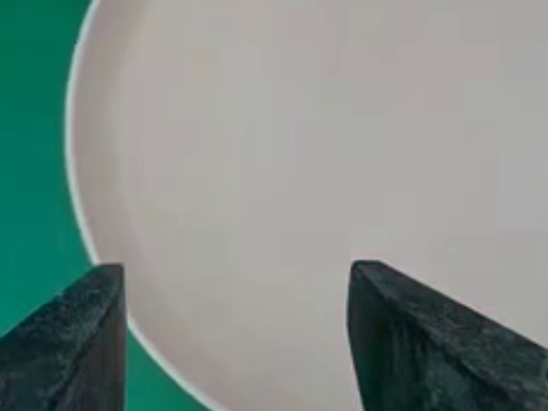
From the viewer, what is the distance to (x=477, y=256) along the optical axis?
0.220 meters

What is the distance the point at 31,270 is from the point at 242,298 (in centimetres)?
7.3

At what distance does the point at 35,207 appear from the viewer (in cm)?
24.2

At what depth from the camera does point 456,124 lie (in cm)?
22.8

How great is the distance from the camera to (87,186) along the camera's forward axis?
0.685ft

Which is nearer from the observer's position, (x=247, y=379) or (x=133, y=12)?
(x=247, y=379)

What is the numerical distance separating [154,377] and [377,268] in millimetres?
142

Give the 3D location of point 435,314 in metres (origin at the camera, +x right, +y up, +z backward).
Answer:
(0.018, -0.012, -0.090)

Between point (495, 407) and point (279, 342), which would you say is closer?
point (495, 407)

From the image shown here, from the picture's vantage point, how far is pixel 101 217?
0.209 m

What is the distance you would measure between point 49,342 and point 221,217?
0.491 ft

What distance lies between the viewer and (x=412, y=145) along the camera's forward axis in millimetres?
229

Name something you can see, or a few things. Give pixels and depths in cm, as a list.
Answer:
- cream plate (470, 96): 22.9 cm

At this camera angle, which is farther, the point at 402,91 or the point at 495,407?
the point at 402,91

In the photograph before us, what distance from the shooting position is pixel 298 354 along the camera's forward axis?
211 mm

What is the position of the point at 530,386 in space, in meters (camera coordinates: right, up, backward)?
(0.023, -0.016, -0.072)

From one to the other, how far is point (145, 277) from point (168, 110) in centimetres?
5.4

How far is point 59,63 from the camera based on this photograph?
25.0cm
